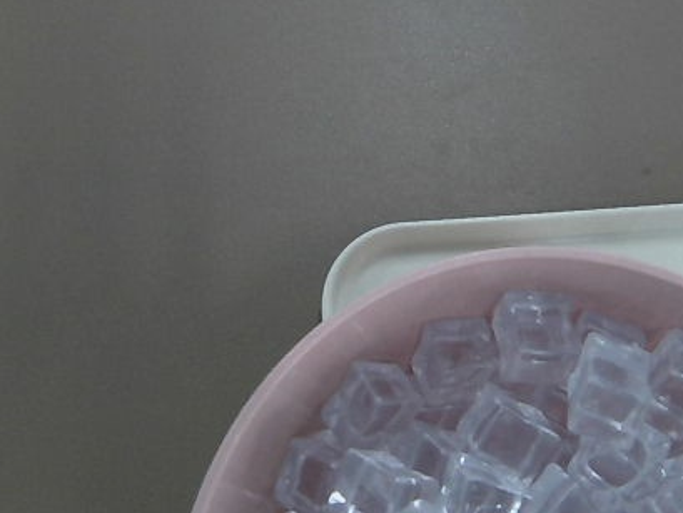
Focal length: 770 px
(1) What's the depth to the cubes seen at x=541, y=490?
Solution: 0.231 meters.
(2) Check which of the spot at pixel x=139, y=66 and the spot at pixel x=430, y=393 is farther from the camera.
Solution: The spot at pixel x=139, y=66.
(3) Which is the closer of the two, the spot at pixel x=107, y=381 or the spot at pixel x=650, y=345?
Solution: The spot at pixel x=650, y=345.
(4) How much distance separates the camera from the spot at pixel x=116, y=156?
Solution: 0.346 meters.
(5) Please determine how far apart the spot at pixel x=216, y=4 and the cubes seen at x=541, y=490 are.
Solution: 0.265 meters.
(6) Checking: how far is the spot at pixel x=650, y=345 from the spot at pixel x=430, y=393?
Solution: 0.071 meters.
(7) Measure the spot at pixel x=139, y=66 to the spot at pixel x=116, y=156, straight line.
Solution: 0.047 meters.
